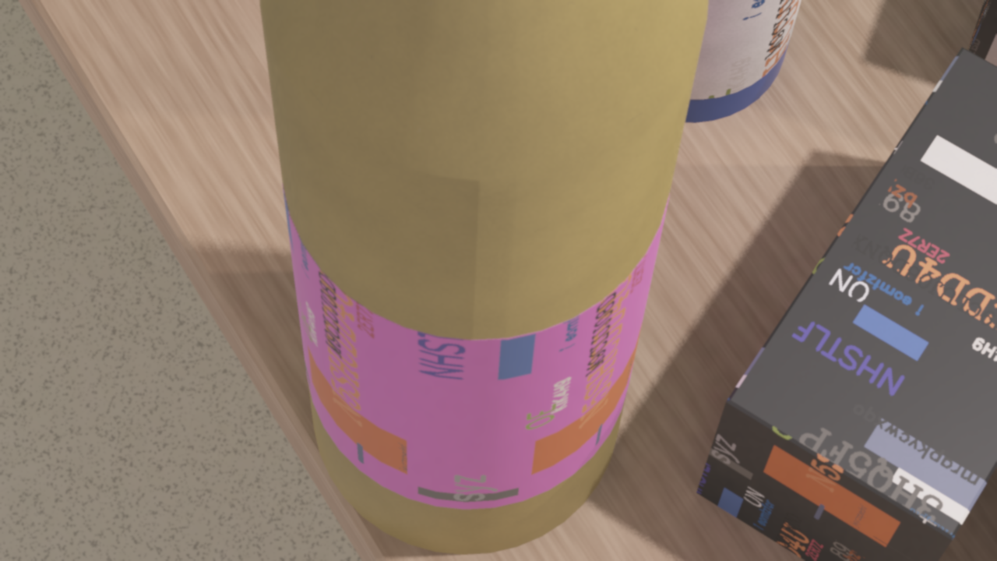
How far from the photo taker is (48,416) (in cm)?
144.5

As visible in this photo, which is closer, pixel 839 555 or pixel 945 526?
pixel 945 526

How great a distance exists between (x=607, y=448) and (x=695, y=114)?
0.120 metres

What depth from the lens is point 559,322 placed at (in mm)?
504

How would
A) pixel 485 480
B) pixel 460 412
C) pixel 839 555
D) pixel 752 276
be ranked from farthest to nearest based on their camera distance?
pixel 752 276 → pixel 839 555 → pixel 485 480 → pixel 460 412

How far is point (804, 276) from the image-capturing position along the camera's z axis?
26.86 inches

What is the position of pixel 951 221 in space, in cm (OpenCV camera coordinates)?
(12.0, -1.6, 61.0)

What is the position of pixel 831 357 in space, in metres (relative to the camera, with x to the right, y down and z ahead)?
(0.086, 0.020, 0.593)

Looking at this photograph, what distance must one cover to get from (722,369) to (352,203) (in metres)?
0.233

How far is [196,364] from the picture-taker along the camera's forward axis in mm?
1463

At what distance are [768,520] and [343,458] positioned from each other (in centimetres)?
11.9

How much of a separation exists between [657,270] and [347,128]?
260 millimetres

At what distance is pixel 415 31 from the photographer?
41.5cm

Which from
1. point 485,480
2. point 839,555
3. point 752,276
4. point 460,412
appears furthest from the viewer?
point 752,276

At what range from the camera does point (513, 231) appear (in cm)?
45.4

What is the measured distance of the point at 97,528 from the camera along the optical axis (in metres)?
1.416

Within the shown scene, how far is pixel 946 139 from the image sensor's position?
2.034ft

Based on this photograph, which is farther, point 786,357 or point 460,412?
point 786,357

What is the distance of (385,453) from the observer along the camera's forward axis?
585 mm

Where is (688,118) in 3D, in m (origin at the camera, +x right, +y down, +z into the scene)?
(0.058, -0.049, 0.700)

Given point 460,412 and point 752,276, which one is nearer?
point 460,412

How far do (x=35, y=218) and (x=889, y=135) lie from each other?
90.2 centimetres

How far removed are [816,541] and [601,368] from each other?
0.362 feet
